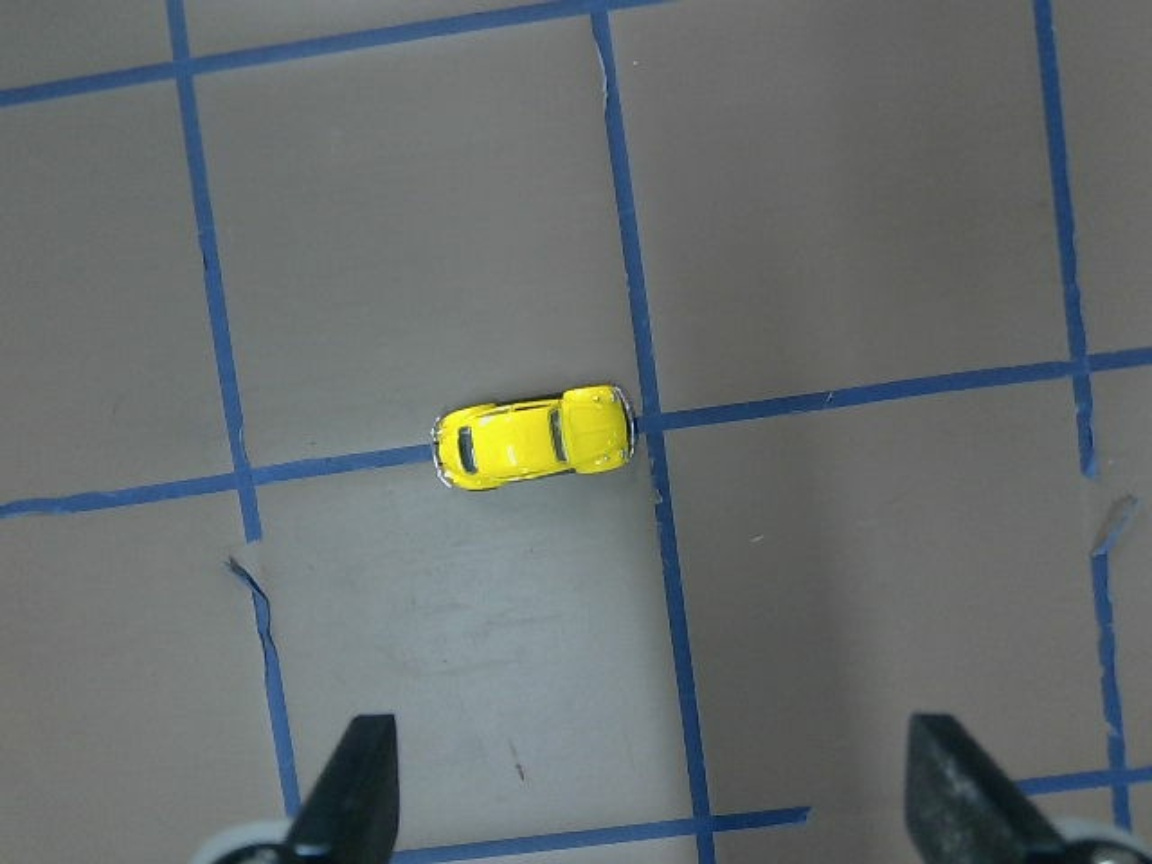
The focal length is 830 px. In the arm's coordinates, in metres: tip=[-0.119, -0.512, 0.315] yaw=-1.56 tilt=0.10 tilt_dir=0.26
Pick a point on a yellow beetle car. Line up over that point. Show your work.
Yellow beetle car: at (490, 445)
Spot straight below the gripper: (621, 525)
Error right in the image ~ -0.069 m
Error up in the image ~ 0.049 m
Image right, in the arm's axes = (cos(yaw), sin(yaw)) = (cos(-1.56), sin(-1.56)) = (0.011, -1.000)
Image up, in the arm's axes = (-sin(yaw), cos(yaw)) = (1.000, 0.011)
Move = error right * image right + error up * image up = -0.069 * (0.011, -1.000) + 0.049 * (1.000, 0.011) = (0.048, 0.070) m
New position = tip + move = (-0.119, -0.512) + (0.048, 0.070) = (-0.071, -0.442) m
Length of the move = sqrt(0.048**2 + 0.070**2) = 0.085 m
Lined up before moving (within 0.02 m)? 0.085 >= 0.02, so no
